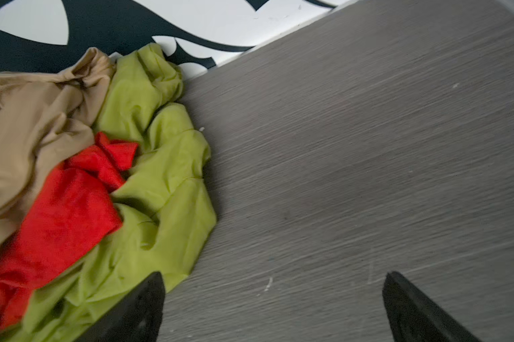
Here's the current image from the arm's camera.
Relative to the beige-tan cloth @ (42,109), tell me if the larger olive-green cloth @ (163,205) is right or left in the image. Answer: right
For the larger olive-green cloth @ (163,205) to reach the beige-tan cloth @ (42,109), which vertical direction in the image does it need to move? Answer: up
